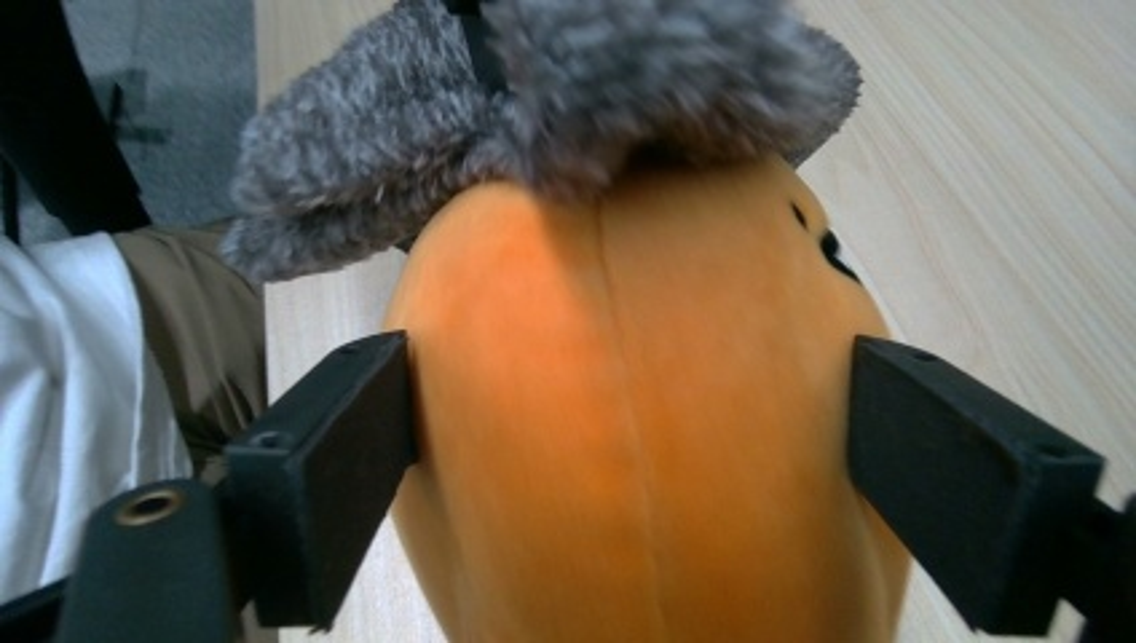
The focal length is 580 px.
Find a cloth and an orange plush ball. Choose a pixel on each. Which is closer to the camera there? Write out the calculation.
Cloth: at (92, 443), depth ~ 24.5 cm
Orange plush ball: at (628, 505), depth ~ 7.6 cm
Comparison: 7.6 < 24.5
Closer to the camera: orange plush ball
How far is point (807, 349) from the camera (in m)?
0.09
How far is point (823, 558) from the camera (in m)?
0.08
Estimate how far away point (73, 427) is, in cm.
24.4
